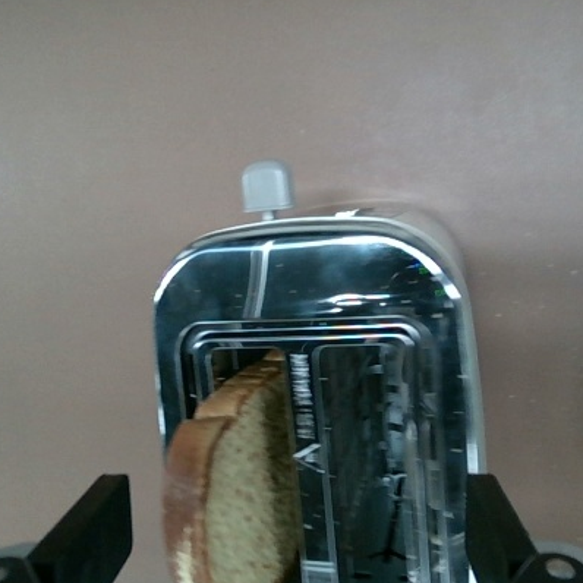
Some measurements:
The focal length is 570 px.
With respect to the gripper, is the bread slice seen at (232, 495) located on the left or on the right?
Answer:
From what I can see, left.
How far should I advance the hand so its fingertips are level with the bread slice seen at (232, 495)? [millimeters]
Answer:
Approximately 77 mm.
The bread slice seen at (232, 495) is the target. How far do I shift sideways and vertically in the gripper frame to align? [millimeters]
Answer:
Move the gripper 35 mm to the left and 42 mm down.
